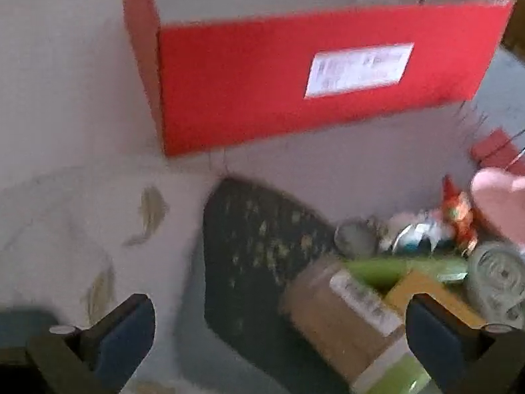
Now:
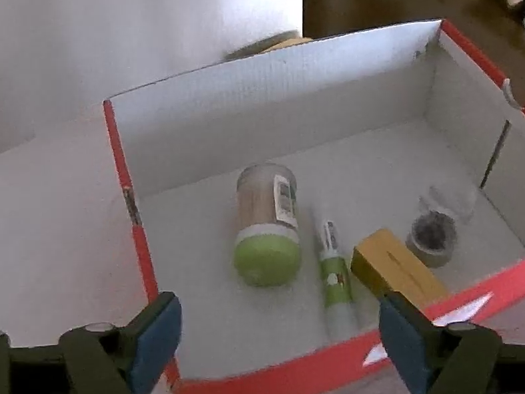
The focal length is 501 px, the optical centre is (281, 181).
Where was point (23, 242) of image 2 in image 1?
[26, 46]
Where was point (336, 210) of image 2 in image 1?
hidden
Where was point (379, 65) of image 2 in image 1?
out of view
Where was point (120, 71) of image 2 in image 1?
hidden
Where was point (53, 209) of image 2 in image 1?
[56, 27]
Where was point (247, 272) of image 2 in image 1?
hidden
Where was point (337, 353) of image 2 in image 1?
[288, 36]
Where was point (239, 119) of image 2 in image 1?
out of view
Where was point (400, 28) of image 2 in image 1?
out of view
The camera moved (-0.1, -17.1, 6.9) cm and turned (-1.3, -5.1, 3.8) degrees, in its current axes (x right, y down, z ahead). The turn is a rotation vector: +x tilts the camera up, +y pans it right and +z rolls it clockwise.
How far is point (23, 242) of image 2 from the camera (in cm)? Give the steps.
Same point in image 1: (26, 46)
Lens distortion: too large to triangulate
Depth by eye ≈ 36.6 cm
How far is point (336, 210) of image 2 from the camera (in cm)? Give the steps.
Same point in image 1: hidden, so can't triangulate
Depth by eye ≈ 37.7 cm
